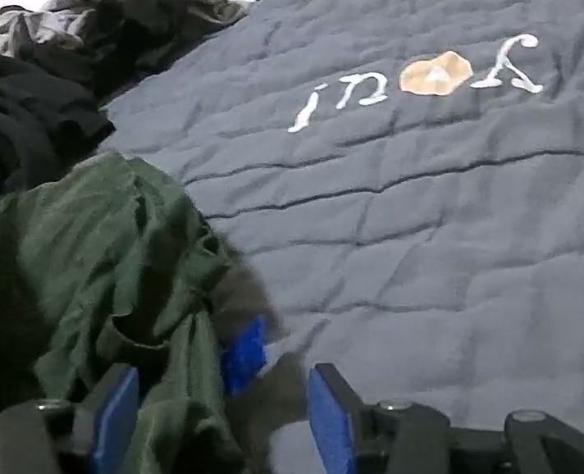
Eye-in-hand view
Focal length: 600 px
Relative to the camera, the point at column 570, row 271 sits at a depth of 0.261 m.
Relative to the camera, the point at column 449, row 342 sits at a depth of 0.260 m.
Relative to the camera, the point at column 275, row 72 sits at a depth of 0.569 m.
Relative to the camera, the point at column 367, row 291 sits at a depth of 0.306 m.
